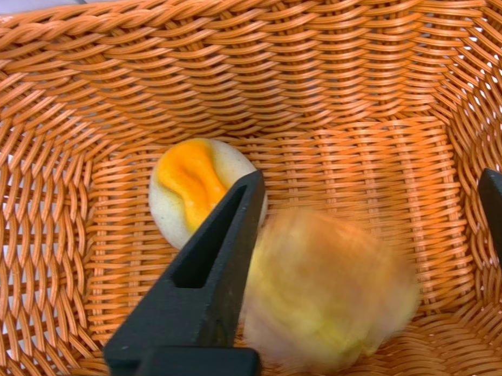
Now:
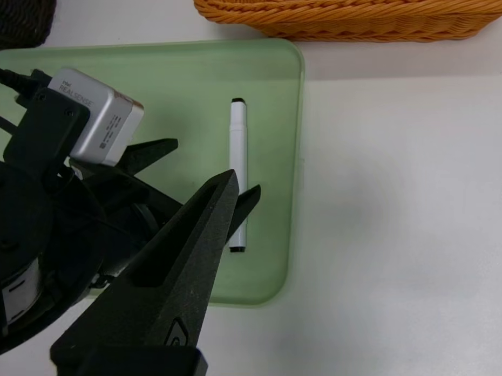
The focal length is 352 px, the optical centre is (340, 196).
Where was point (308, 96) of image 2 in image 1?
out of view
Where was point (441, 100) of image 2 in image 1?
out of view
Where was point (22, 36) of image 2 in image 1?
out of view
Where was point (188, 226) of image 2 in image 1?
on the gripper
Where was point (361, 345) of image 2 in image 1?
out of view
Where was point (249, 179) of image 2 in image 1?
out of view
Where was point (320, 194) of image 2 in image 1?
out of view
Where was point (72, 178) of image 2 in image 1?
out of view
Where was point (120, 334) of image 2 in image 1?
on the gripper
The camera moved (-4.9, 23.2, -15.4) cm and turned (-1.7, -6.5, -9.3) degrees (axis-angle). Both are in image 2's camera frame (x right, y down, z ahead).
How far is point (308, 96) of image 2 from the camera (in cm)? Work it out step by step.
In image 1: out of view, so can't triangulate
Depth ≈ 35.9 cm
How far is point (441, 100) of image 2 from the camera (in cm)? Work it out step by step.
In image 1: out of view, so can't triangulate
Depth ≈ 34.1 cm
